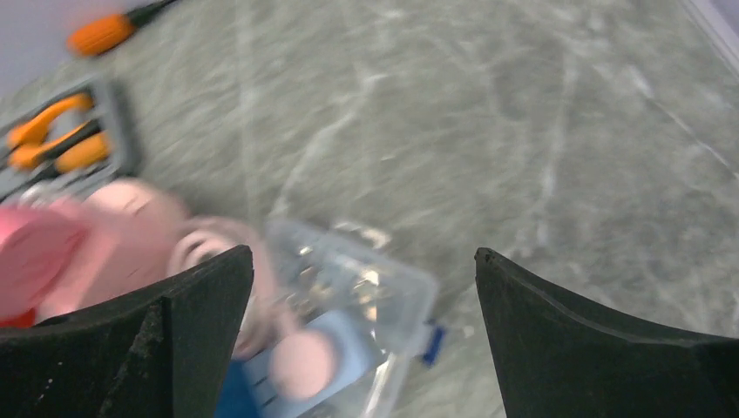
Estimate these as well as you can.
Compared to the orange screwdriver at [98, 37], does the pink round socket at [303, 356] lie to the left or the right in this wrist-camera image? right
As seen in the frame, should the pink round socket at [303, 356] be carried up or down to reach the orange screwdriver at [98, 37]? up
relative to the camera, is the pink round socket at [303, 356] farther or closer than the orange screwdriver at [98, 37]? closer
